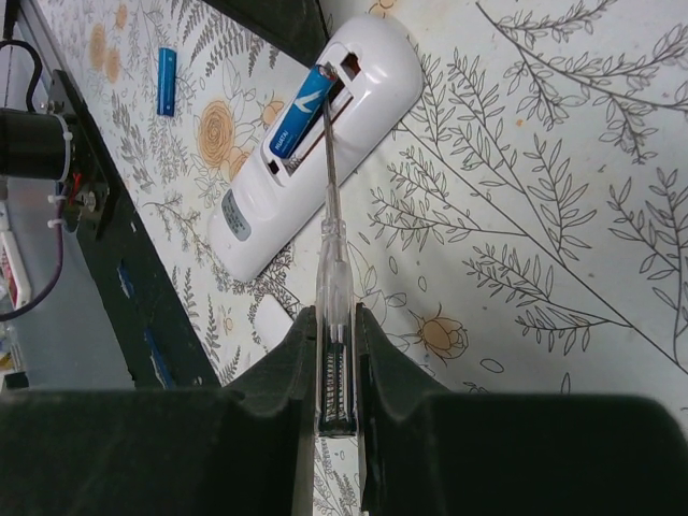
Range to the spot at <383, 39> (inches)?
6.2

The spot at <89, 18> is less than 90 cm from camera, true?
yes

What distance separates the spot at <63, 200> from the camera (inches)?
18.5

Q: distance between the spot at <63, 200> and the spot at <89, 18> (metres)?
0.196

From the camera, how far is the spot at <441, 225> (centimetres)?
16.0

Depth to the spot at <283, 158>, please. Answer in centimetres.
18.7

